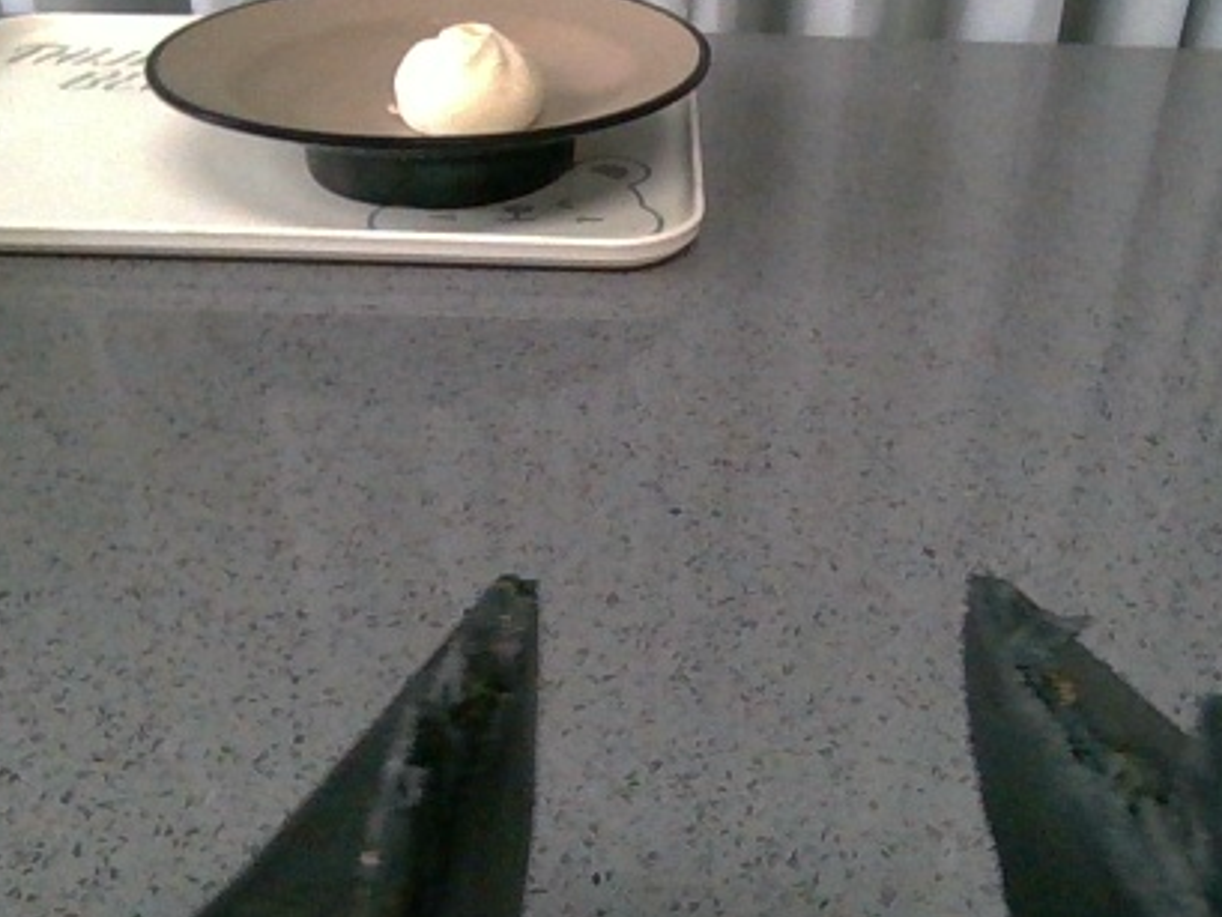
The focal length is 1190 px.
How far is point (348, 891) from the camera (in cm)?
6.4
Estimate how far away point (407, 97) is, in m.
0.47
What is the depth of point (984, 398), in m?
0.36
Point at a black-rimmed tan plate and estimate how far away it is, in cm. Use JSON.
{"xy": [288, 67], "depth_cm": 52.6}
